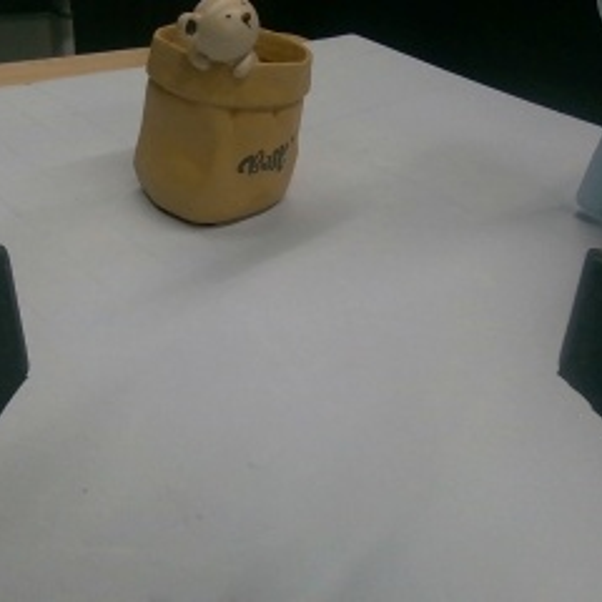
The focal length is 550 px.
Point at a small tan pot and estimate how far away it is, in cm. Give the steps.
Pixel: (219, 126)
Endpoints: (208, 222), (230, 65)
Apparent size = √((230 - 208)² + (222 - 65)²) = 159 px
Actual size ≈ 7.1 cm
Distance = focal length × actual size / apparent size = 550 × 7.1 / 159 = 24.6 cm
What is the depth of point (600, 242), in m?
0.325
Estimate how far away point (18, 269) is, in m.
0.224
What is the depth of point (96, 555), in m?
0.141
